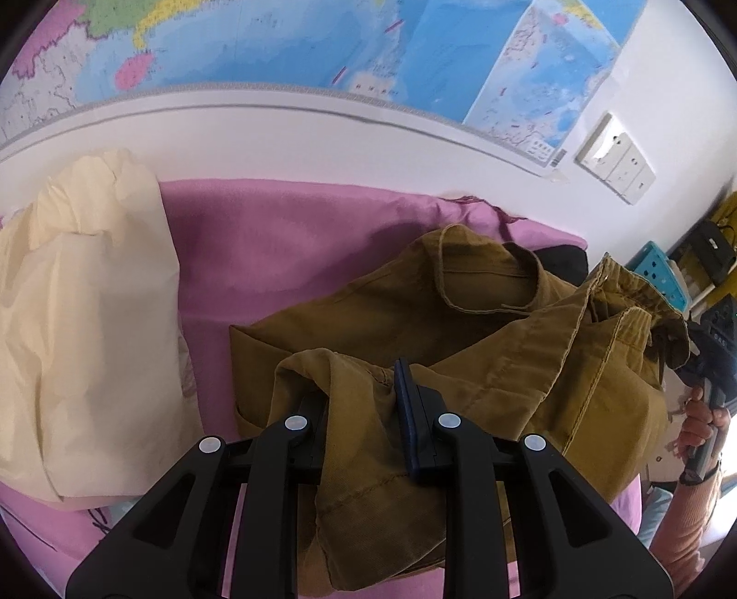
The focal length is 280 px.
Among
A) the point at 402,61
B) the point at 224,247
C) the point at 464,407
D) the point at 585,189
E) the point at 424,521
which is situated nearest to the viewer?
the point at 424,521

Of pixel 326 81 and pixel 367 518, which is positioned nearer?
pixel 367 518

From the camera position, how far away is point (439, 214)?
0.272 meters

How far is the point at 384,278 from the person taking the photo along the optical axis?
0.785ft

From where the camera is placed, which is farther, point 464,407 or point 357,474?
point 464,407

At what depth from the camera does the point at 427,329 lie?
0.232m

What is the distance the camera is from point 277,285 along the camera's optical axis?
0.250 m

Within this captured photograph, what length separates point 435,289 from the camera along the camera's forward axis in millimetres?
229

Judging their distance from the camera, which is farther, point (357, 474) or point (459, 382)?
point (459, 382)

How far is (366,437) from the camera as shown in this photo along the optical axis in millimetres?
79

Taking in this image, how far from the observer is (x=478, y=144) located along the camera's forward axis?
225 mm

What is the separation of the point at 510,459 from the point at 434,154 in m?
0.245

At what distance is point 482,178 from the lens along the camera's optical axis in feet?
0.863

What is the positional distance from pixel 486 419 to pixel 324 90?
0.743 feet

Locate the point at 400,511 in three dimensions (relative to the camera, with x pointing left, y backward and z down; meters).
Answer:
(-0.010, -0.063, 0.059)

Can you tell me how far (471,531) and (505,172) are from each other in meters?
0.313

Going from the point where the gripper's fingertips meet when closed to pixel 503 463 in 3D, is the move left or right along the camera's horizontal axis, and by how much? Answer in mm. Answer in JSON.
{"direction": "right", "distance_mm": 38}

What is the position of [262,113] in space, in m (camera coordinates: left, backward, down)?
(0.075, -0.168, -0.137)

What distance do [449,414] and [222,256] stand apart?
215 mm

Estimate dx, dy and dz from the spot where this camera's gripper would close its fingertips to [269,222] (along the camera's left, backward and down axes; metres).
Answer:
(0.076, -0.085, -0.096)

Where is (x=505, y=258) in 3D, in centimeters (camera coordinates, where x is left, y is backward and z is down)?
(-13.2, -24.4, -3.8)

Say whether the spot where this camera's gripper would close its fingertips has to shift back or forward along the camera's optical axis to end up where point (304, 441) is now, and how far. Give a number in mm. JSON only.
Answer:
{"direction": "back", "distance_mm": 57}

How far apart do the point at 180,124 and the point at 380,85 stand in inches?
6.02

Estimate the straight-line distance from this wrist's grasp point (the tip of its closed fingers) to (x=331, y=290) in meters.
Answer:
0.147

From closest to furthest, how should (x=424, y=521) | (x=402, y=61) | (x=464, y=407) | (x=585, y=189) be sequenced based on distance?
(x=424, y=521) < (x=464, y=407) < (x=402, y=61) < (x=585, y=189)

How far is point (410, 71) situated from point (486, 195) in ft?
0.561

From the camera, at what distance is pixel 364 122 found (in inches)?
7.67
